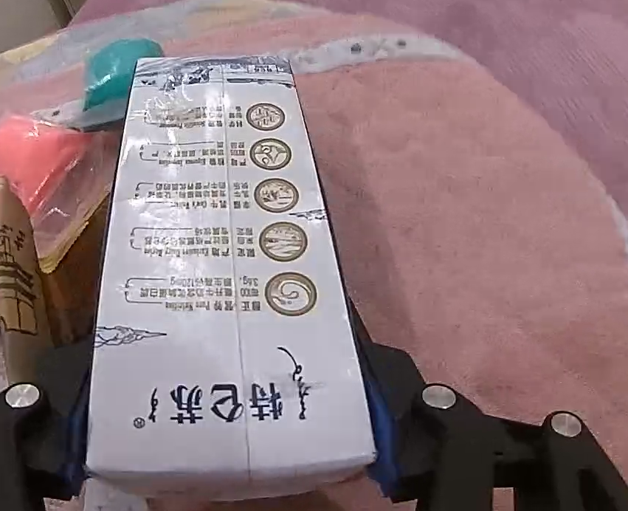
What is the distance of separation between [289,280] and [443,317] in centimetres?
5.9

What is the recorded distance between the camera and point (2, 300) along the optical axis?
104 mm

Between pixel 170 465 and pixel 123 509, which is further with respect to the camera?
pixel 123 509

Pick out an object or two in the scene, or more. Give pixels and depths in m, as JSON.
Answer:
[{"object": "tall white-and-blue milk carton", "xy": [227, 274], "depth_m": 0.094}]

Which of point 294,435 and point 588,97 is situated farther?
point 588,97

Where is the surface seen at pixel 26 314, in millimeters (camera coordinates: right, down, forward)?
(-79, 19, 109)

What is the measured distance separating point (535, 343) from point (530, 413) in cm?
2.1

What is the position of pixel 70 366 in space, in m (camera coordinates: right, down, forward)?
(-0.048, 0.024, 0.082)

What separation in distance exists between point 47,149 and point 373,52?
0.497ft

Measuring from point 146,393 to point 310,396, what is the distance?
0.099 ft

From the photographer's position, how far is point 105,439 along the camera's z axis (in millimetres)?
70

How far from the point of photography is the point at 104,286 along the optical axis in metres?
0.09

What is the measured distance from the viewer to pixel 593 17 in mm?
561

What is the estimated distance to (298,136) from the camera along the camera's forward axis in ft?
0.40

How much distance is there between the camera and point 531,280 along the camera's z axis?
0.14 metres

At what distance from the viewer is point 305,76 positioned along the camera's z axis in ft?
0.62

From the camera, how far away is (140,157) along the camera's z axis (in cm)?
10.7

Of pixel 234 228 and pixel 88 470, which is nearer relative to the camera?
pixel 88 470
